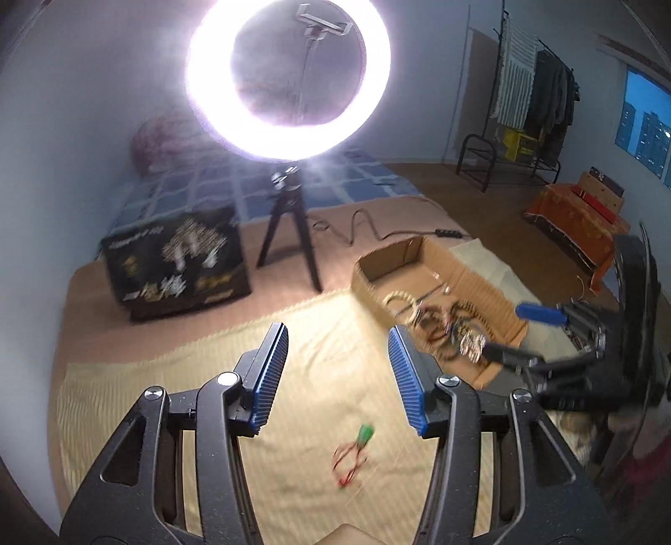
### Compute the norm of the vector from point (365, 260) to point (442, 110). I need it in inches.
about 75.8in

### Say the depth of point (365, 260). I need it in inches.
about 15.7in

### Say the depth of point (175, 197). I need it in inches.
about 26.9in

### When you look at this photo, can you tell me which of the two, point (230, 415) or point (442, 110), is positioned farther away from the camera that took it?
point (442, 110)

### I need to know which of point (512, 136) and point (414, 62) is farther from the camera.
point (512, 136)

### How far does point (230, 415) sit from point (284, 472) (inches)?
about 9.4in

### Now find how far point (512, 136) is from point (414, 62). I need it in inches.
about 38.7in

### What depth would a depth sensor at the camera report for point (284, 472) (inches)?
about 8.3in

